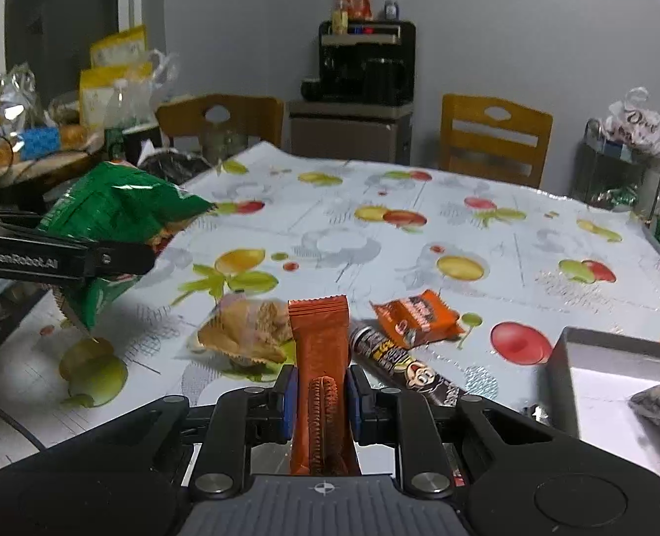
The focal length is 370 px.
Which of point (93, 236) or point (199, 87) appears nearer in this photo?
point (93, 236)

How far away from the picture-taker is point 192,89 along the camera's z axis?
122.3 centimetres

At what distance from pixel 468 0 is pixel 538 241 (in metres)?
1.25

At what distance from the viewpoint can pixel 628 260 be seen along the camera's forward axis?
41.0cm

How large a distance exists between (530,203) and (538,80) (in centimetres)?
97.0

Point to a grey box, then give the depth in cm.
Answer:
(562, 382), 21.1 cm

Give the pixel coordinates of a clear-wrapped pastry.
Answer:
(246,333)

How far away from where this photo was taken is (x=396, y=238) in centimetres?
45.1

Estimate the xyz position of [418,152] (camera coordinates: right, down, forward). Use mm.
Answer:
(379, -502, 1499)

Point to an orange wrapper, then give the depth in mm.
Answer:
[414, 318], 280 mm

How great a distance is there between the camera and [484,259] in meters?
0.41

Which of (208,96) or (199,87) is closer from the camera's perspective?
(208,96)

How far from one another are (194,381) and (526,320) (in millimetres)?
293

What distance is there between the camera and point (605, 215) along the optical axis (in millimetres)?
561

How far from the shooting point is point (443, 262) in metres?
0.40

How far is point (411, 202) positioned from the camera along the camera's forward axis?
558mm

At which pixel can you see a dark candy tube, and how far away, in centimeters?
[394, 357], 25.1 centimeters

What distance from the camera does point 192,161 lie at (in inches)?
25.31

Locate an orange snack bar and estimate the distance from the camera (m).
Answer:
[320, 342], 0.156 m

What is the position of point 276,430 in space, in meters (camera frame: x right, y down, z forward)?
(-0.014, 0.042, 0.088)

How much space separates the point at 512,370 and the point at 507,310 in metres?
0.08

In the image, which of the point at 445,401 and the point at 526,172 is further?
the point at 526,172
